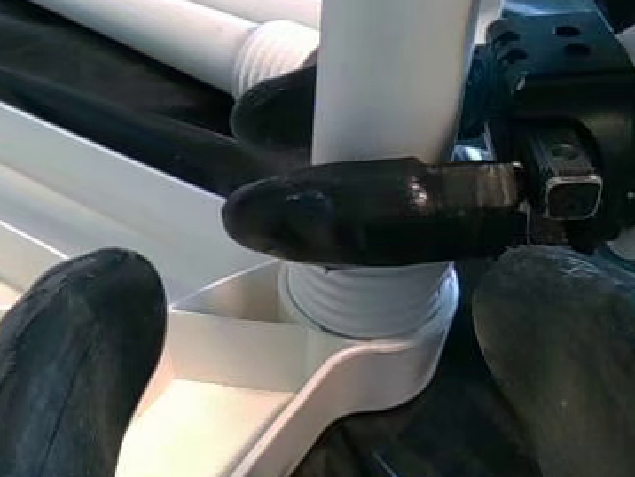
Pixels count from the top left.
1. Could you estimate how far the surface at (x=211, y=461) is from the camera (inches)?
The depth is 6.9 in.
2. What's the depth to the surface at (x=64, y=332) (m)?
About 0.072 m.
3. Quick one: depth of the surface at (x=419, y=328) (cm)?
Around 19.2 cm.
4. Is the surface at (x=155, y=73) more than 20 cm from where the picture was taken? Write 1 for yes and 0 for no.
1
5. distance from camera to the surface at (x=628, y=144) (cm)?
17.1 cm.
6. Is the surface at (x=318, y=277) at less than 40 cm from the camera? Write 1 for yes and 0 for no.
1
